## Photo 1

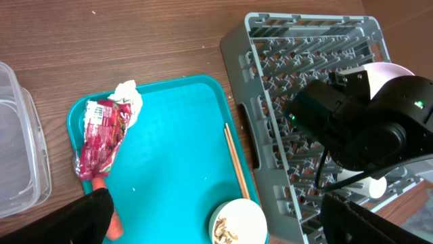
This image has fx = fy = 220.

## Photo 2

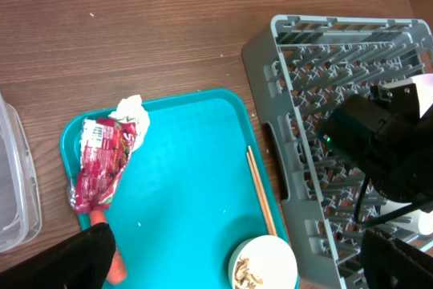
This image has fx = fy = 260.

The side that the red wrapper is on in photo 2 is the left.
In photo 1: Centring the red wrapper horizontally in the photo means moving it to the right.
